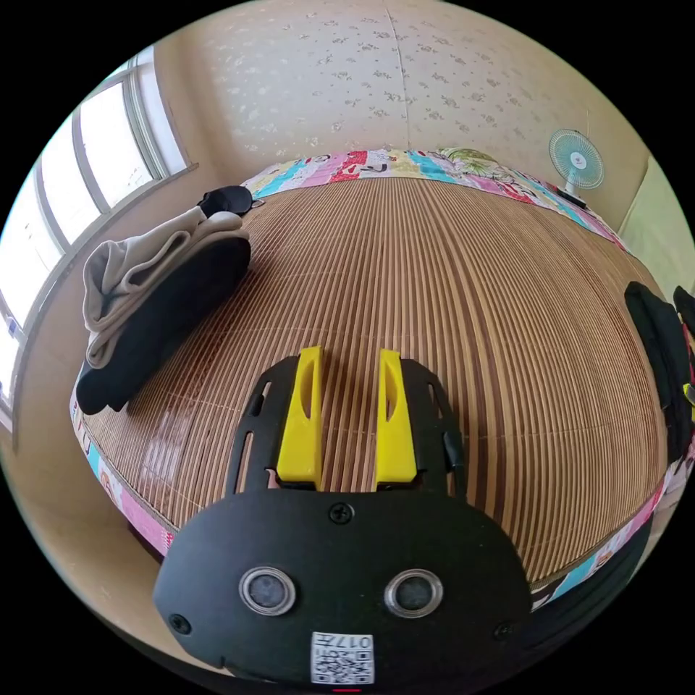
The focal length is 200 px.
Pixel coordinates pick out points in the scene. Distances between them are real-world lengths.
The spot at (224, 200) and the spot at (372, 244) sit about 0.67 m from each other.
The scene depth at the spot at (473, 274) is 0.22 m.
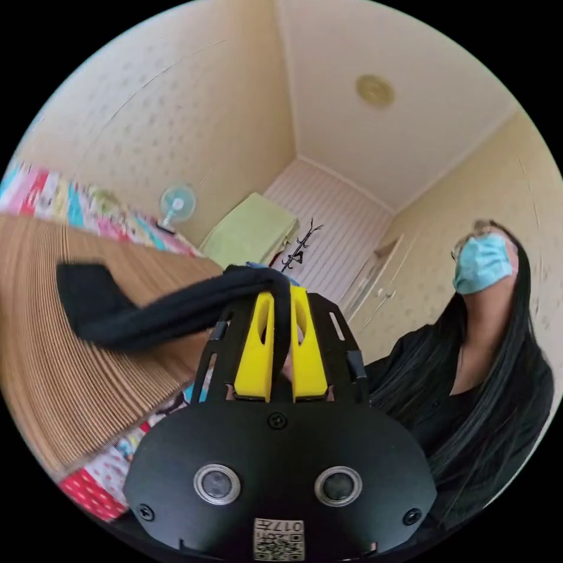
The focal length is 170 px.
The spot at (350, 211) and the spot at (321, 215) sit about 0.61 m from each other.
The scene depth at the spot at (309, 209) is 3.14 m.
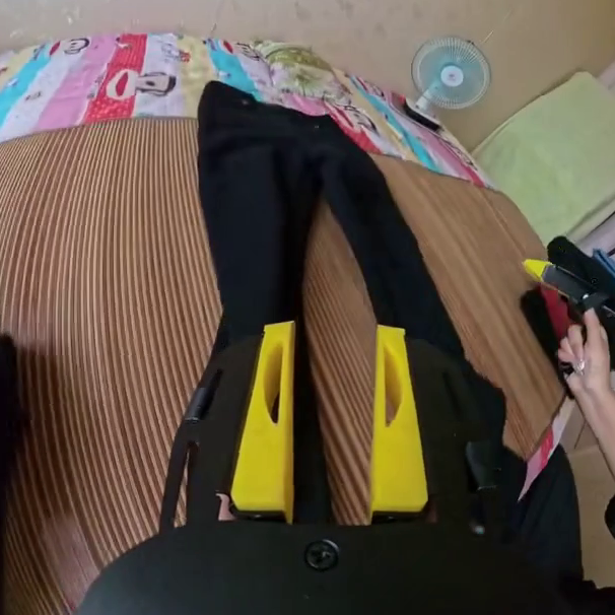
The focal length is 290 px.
The spot at (130, 435) and the spot at (359, 263) sit about 0.38 m from each other.
The scene depth at the spot at (359, 263) is 0.45 m.
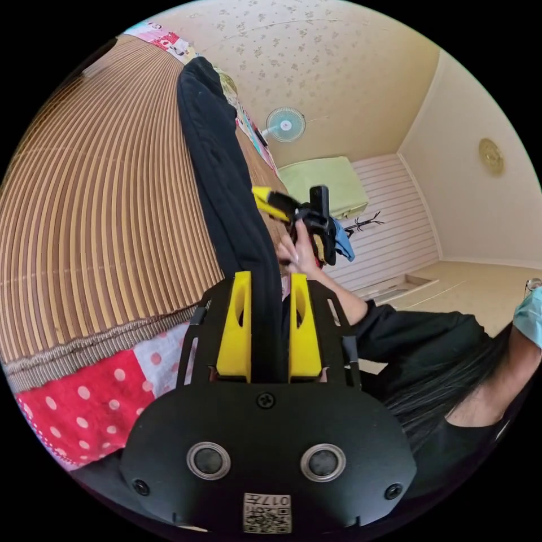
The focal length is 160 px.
The spot at (392, 178) and the spot at (380, 241) sit about 1.41 m from each other.
The scene depth at the spot at (392, 178) is 2.35 m.
